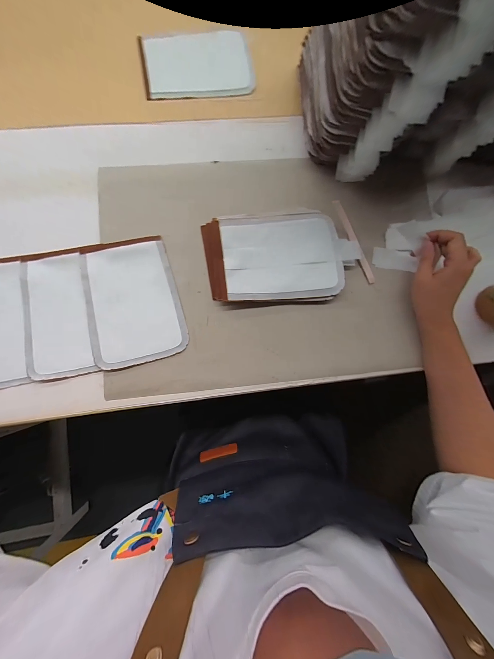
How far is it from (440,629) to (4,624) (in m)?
0.308

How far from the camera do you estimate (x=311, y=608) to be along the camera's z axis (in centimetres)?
17.1

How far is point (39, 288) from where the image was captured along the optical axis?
354 mm

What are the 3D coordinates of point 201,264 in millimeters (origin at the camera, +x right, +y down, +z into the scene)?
(-72, -102, 380)

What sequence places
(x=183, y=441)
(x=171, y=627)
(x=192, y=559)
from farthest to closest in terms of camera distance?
(x=183, y=441), (x=192, y=559), (x=171, y=627)

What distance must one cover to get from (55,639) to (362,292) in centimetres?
47.3

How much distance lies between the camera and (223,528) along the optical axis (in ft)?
0.752

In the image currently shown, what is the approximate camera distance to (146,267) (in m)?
0.371

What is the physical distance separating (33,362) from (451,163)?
0.700 m

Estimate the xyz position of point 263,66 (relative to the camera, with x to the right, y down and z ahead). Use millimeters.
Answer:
(27, -451, 417)

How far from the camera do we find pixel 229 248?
358 millimetres

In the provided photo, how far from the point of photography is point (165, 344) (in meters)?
0.358

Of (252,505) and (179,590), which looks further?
(252,505)

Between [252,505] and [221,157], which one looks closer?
[252,505]

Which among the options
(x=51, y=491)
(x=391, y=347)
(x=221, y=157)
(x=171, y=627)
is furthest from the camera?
(x=51, y=491)

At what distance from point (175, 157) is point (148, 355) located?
349 millimetres

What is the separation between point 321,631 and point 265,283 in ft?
1.115

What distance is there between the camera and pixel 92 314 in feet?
1.161

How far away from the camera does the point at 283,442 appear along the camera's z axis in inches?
17.22

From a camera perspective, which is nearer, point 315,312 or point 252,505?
point 252,505

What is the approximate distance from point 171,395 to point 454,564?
34.3 cm

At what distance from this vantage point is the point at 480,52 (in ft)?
0.730

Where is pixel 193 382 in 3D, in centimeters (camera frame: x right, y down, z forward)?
(-8.0, 7.9, 35.5)
